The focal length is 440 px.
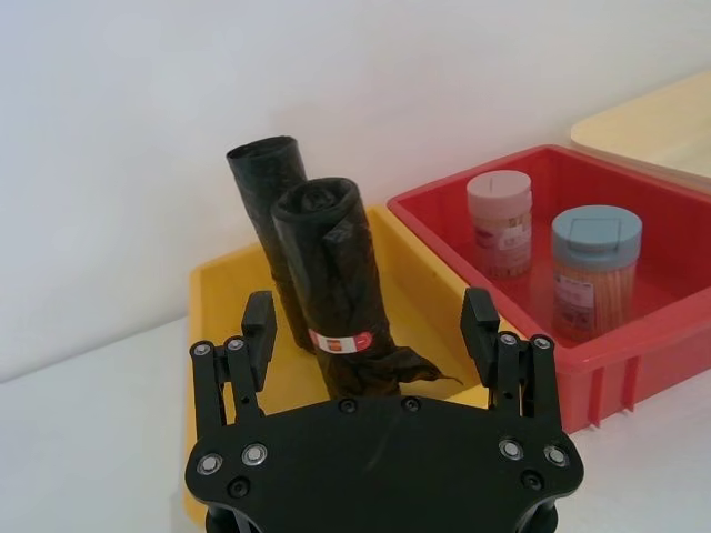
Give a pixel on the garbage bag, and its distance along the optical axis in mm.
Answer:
(331, 272), 200 mm

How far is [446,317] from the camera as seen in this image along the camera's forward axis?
31.6 cm

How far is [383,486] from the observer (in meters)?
0.099

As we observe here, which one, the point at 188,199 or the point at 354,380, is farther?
the point at 188,199

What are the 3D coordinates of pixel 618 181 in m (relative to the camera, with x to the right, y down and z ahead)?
(0.226, -0.074, 0.370)

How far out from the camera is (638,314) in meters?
0.321

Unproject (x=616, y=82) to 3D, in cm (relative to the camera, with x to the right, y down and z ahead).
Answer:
(29.9, -21.2, 49.5)

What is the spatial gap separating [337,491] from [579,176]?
0.407 meters

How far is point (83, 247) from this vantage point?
0.382 meters

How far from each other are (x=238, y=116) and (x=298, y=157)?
11.7 cm

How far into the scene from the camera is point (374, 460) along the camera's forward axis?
10.5 cm

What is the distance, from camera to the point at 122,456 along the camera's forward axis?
1.058 ft

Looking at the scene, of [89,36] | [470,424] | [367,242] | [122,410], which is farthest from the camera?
[122,410]

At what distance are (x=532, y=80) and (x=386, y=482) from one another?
468 millimetres

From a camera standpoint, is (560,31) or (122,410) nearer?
(122,410)

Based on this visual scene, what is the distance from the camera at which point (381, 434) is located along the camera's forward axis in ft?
0.364

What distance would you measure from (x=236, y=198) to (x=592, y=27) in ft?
1.343

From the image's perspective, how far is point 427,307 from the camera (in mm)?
353
